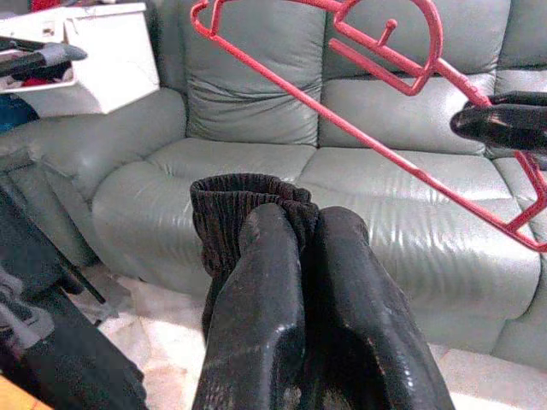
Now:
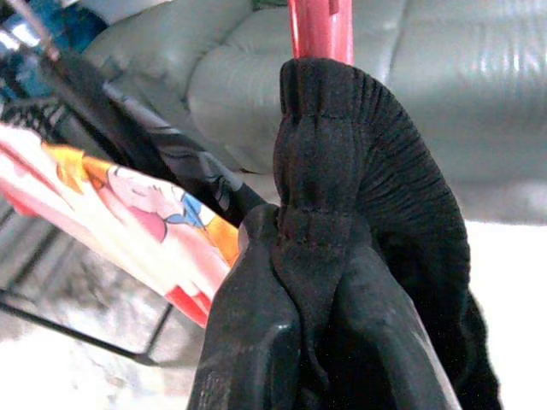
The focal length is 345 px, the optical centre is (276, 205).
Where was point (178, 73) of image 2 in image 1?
[88, 177]
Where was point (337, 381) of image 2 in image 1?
on the gripper
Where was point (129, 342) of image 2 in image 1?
out of view
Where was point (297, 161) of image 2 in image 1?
moved
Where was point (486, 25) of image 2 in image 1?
[359, 197]
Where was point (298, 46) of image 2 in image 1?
moved
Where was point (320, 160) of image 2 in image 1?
moved
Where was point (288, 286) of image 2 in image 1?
on the gripper
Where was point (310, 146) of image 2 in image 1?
moved
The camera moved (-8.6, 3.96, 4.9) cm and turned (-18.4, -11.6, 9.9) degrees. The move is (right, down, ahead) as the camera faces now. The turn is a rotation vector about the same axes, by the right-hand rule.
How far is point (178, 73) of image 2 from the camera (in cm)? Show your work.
In image 1: (88, 177)
Lens distortion: small
With the camera's turn undone = (88, 177) rotated by (18.4, 11.6, -9.9) degrees = (151, 94)
Parallax in x = 151 − 178 = -27 px
Pixels from centre = 151 − 276 = -125 px
Depth = (focal length × move right − pixels from centre × move ahead) ÷ parallax = (345 × (-8.6) − (-125) × 4.9) ÷ (-27) = (-2967 − (-612.5)) ÷ (-27) = -2354.5 ÷ (-27) = 87.2 cm
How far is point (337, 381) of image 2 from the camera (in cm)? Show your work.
In image 1: it moves with the camera, so can't triangulate
Depth by eye ≈ 6.0 cm
